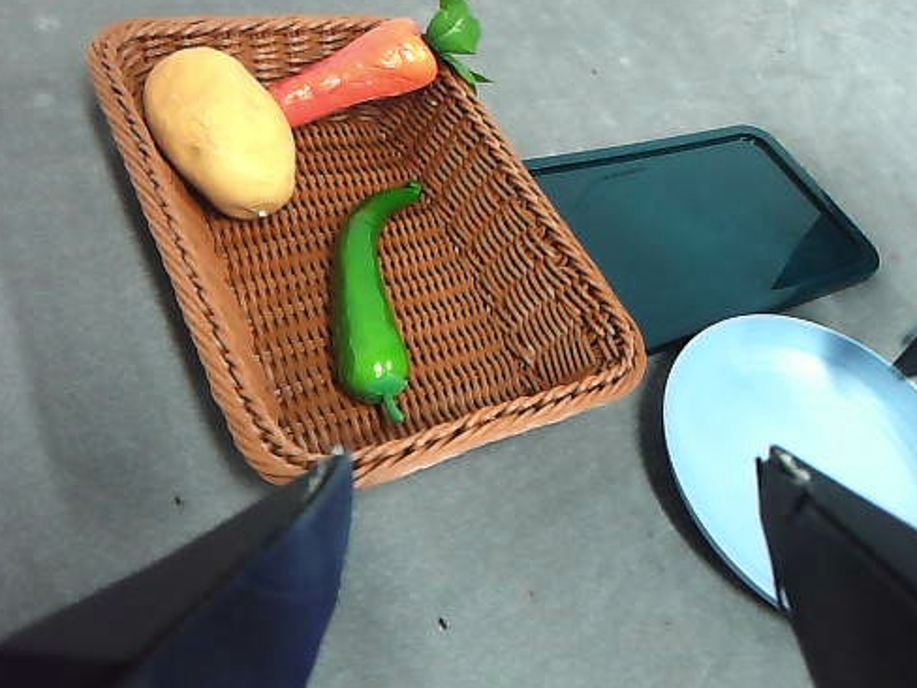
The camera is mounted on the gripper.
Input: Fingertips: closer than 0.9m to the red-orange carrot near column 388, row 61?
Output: Yes
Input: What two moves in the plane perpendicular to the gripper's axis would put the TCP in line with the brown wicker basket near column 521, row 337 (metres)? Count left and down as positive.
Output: (0.020, 0.104)
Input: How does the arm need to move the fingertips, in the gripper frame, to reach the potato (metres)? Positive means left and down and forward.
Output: (0.164, -0.009, 0.299)
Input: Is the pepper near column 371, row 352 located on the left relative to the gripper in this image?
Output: Yes
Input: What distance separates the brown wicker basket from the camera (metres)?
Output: 0.457
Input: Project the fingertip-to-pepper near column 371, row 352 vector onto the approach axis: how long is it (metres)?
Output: 0.242
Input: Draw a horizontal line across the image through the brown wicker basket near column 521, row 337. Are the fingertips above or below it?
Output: Below
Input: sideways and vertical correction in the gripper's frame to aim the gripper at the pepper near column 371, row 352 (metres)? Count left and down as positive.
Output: (0.086, 0.084)
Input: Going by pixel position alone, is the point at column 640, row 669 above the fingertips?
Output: No
